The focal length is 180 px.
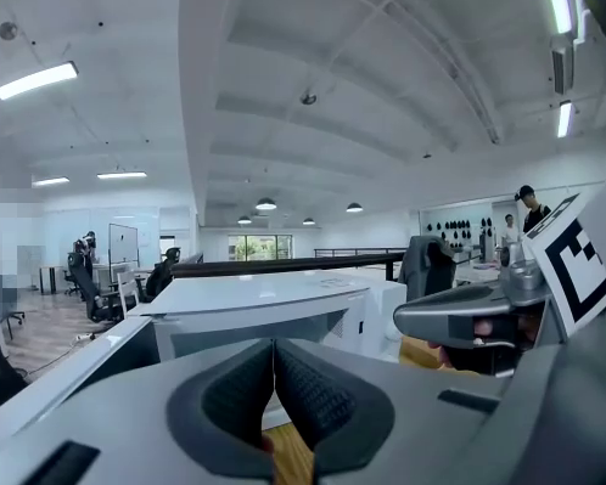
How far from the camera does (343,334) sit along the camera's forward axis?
32.6 centimetres

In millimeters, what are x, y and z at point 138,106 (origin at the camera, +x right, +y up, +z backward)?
(-3027, 2724, -2223)

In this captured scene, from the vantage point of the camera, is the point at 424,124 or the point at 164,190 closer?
the point at 424,124

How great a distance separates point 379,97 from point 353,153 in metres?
2.44

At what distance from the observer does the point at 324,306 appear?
0.962ft

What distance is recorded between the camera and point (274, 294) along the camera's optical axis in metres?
0.29

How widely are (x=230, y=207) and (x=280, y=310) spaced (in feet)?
24.89

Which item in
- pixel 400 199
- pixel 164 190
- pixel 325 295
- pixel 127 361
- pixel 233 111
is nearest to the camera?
pixel 127 361

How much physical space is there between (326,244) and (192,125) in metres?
6.23

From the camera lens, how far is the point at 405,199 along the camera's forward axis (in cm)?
616.2

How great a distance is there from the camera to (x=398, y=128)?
413.3 cm

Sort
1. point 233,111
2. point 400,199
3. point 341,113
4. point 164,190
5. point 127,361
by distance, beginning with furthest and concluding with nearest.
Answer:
point 400,199 → point 164,190 → point 341,113 → point 233,111 → point 127,361

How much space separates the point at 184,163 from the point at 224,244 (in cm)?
331.2

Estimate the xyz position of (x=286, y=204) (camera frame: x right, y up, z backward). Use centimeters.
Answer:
(-63.0, 149.9, -720.0)

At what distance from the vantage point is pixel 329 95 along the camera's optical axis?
3117mm

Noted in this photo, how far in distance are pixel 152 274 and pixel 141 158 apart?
13.351 ft

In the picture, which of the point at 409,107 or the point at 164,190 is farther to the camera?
the point at 164,190

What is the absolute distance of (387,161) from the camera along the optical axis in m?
5.80

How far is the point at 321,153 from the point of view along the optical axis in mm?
5262

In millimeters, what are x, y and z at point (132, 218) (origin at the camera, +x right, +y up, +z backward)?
(-5218, 825, -4232)

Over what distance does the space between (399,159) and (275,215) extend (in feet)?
16.13

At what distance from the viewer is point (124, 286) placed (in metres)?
1.50

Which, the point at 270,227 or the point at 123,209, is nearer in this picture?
the point at 123,209
